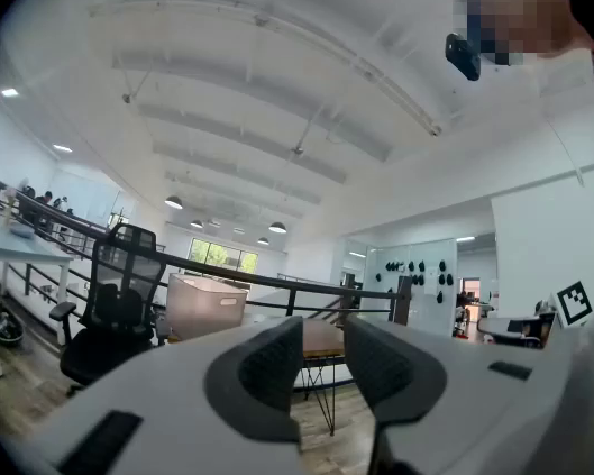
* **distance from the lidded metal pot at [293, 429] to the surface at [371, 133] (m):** Not in this picture.
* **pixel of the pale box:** [201, 307]
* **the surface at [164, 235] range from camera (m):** 6.36
